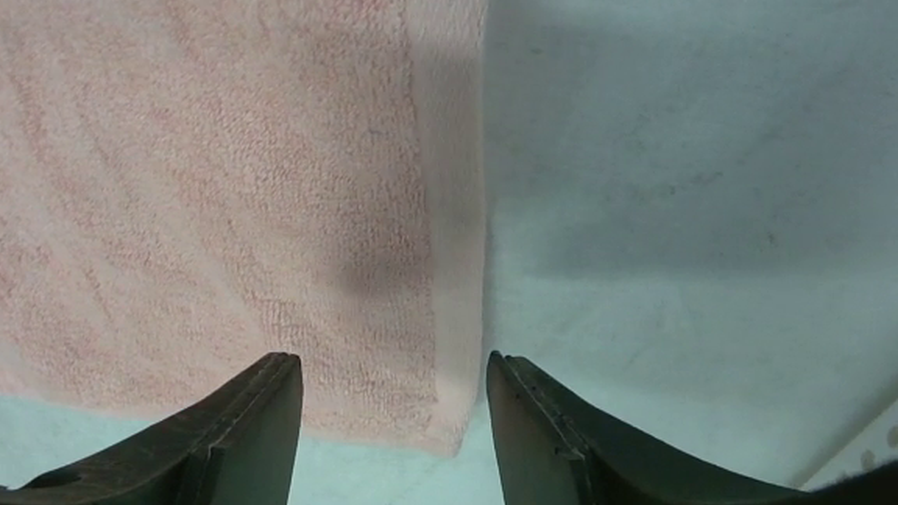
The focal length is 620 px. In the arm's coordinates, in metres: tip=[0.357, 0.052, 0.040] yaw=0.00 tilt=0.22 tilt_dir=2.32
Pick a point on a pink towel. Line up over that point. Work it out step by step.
Pink towel: at (189, 128)
Where the gripper would land: (400, 282)
Error right in the picture ≈ -0.052 m
Error up in the picture ≈ 0.043 m
Picture right, in the arm's axes = (cos(yaw), sin(yaw)) = (cos(0.00), sin(0.00)) = (1.000, 0.000)
Picture up, in the arm's axes = (-sin(yaw), cos(yaw)) = (0.000, 1.000)
Move = error right × picture right + error up × picture up = -0.052 × (1.000, 0.000) + 0.043 × (0.000, 1.000) = (-0.052, 0.043) m
Goal = tip + move = (0.357, 0.052) + (-0.052, 0.043) = (0.305, 0.095) m
Distance to move = √((-0.052)² + 0.043²) = 0.067 m
Lined up before moving (within 0.02 m)? 0.067 ≥ 0.02, so no
